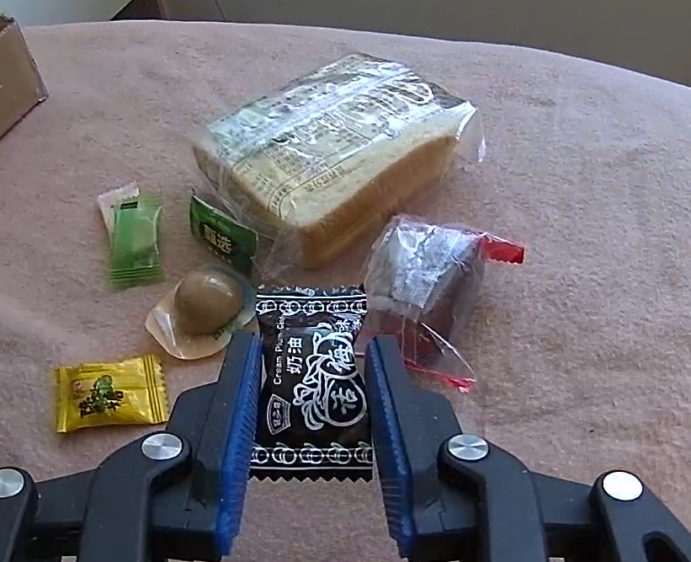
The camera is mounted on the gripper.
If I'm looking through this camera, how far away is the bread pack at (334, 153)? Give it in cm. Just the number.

19.9

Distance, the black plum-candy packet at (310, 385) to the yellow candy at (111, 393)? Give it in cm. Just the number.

10.4

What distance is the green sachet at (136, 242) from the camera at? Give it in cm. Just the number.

21.8

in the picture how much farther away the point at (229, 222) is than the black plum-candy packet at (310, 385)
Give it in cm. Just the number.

9.3

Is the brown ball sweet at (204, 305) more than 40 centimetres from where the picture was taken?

no

